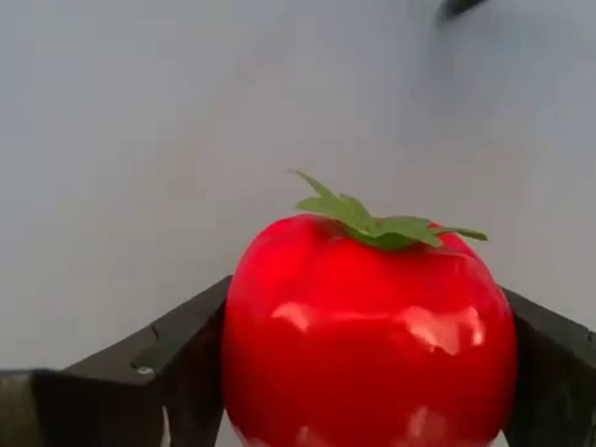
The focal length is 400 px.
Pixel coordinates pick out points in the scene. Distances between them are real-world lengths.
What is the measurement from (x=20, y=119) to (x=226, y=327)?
0.436 ft

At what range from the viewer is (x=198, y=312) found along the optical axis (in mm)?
84

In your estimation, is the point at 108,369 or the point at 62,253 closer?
the point at 108,369

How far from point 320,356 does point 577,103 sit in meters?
0.185

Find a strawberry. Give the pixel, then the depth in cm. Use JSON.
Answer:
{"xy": [368, 335], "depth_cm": 6.6}

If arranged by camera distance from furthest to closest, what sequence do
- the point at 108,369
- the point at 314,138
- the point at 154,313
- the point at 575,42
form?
the point at 575,42
the point at 314,138
the point at 154,313
the point at 108,369

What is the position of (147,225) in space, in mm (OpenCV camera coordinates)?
(-55, 1, 150)

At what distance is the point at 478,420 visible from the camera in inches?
2.69

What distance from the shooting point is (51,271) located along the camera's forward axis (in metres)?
0.144

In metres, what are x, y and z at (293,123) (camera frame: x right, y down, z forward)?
(-0.002, -0.041, 0.165)

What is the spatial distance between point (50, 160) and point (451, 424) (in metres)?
0.158

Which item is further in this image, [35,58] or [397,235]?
[35,58]

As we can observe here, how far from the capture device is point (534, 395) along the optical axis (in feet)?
0.232

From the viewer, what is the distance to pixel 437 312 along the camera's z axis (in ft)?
0.224

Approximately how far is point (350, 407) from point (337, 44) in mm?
156

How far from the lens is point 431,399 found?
6.5 cm

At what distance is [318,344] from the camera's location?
0.068 metres

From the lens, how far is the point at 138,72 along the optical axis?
166mm
